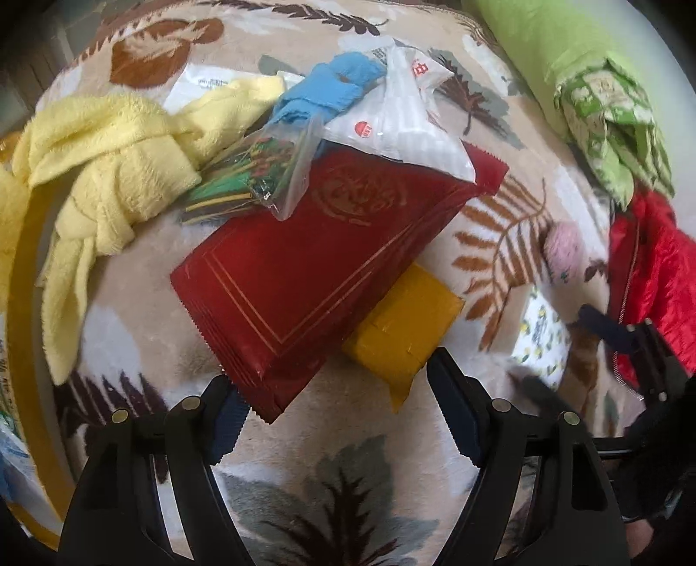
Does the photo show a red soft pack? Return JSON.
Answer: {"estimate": true}
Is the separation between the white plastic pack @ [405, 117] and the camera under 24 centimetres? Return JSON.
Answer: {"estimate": true}
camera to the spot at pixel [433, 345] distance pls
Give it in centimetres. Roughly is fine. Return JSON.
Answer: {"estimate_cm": 10}
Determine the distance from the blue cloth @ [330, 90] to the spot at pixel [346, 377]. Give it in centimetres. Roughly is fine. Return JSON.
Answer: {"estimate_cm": 14}
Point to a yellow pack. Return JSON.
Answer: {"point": [405, 335]}
